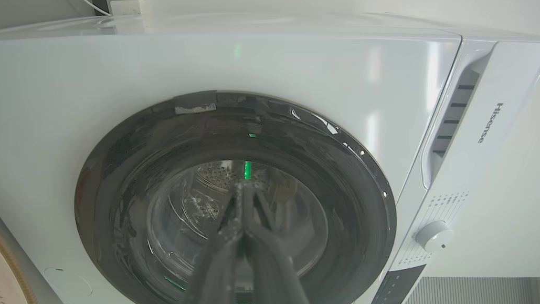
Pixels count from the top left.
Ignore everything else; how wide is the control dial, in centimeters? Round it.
6 cm.
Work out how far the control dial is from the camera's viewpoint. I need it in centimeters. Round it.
44 cm.
